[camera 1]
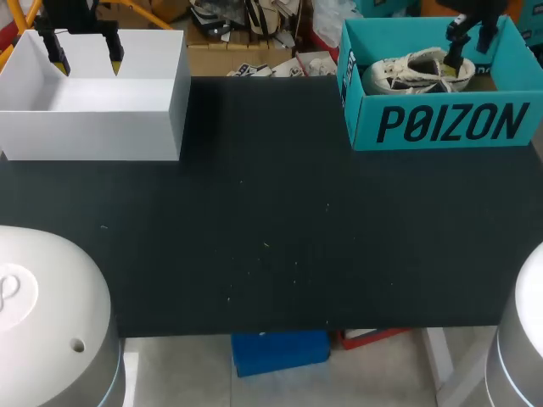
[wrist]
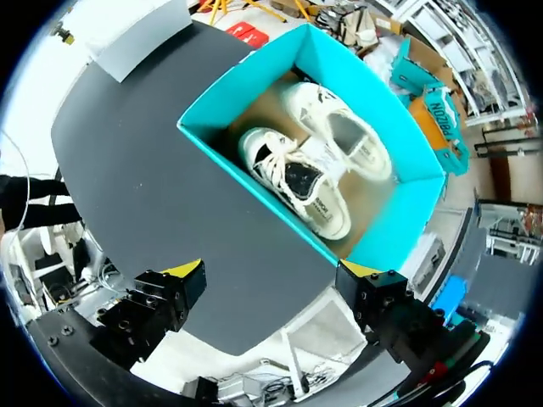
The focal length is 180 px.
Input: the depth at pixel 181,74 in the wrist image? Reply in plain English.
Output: The camera sees pixel 181,74 in the wrist image at a depth of 316 millimetres.
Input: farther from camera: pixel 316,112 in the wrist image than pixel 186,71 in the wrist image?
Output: No.
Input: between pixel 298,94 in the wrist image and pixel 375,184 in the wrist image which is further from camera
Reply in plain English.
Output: Between pixel 298,94 in the wrist image and pixel 375,184 in the wrist image, the one lying at greater depth is pixel 375,184 in the wrist image.
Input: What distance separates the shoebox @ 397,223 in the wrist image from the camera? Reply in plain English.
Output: Seen from the camera, the shoebox @ 397,223 in the wrist image lies at a depth of 301 millimetres.
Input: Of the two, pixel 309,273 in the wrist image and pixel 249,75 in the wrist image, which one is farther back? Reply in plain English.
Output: Comparing how far pixel 309,273 in the wrist image and pixel 249,75 in the wrist image are from the camera, the farther is pixel 309,273 in the wrist image.
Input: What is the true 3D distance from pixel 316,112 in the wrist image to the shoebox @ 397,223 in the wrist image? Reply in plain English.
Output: The distance separating pixel 316,112 in the wrist image and the shoebox @ 397,223 in the wrist image is roughly 272 millimetres.
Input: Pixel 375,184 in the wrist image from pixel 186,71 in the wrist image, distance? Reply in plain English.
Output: Measured point to point, pixel 375,184 in the wrist image and pixel 186,71 in the wrist image are 537 millimetres apart.
